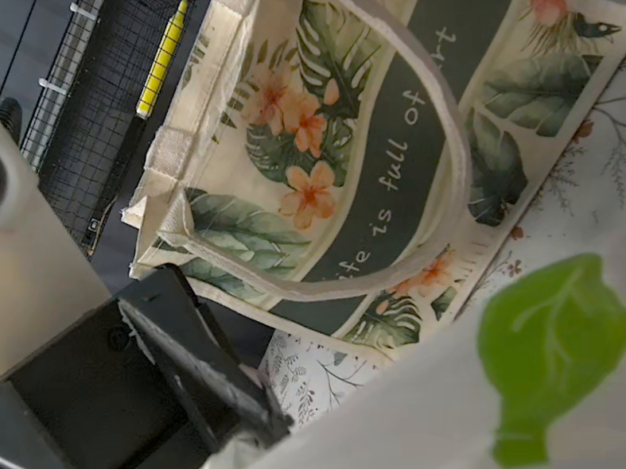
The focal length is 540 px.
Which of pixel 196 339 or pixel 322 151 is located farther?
pixel 322 151

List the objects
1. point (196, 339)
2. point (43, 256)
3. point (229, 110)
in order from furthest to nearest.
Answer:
1. point (229, 110)
2. point (43, 256)
3. point (196, 339)

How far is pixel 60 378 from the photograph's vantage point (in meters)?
0.155

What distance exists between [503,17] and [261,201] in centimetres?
19.5

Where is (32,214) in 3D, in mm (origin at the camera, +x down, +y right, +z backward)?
(-6, -91, -158)

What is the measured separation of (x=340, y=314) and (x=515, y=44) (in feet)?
0.682

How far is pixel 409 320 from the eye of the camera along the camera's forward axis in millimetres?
451

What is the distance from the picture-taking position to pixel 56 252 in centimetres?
16.4

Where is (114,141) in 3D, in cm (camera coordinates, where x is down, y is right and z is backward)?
(-8.8, -20.1, -51.2)

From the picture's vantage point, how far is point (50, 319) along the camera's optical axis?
16.4cm

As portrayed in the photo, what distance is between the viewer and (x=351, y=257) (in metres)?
0.380

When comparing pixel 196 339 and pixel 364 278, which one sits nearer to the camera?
pixel 196 339

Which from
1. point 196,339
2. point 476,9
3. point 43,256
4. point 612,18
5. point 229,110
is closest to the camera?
point 196,339

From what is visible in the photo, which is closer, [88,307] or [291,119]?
[88,307]

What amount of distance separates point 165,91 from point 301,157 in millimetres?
268

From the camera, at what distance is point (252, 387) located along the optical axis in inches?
4.75

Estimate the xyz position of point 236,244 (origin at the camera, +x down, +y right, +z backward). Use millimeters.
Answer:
(6, -52, -346)

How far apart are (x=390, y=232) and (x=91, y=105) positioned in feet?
1.407

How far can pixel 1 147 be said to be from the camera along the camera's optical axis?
0.147 metres

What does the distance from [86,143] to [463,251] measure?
1.487ft

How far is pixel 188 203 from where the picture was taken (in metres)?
0.317

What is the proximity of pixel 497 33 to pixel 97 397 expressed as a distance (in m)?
0.339

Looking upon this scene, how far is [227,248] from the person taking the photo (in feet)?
1.136
